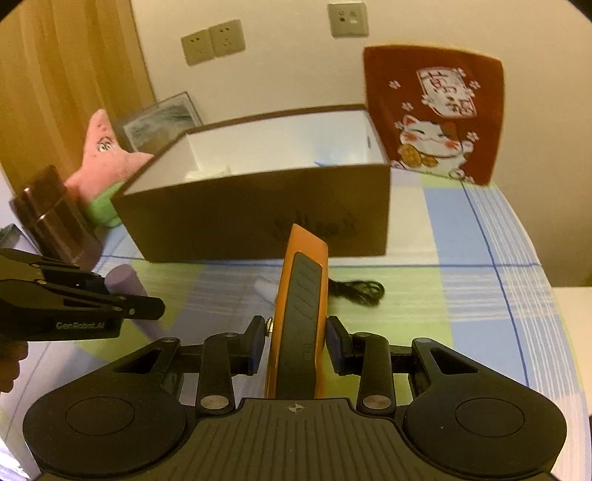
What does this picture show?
A black robotic gripper holds an orange and dark grey object over a table with a checked cloth, with an open box, a pink plush toy and a lucky cat picture behind it, and part of another robot arm at the left.
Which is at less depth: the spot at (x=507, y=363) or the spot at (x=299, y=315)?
the spot at (x=299, y=315)
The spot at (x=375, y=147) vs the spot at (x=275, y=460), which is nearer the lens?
the spot at (x=275, y=460)
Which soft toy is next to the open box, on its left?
A pink starfish-shaped plush toy is next to the box on its left.
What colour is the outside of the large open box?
The outside of the large open box is brown.
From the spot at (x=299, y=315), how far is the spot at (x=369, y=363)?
approx. 0.067 m
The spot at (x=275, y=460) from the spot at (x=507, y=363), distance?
approx. 0.258 m
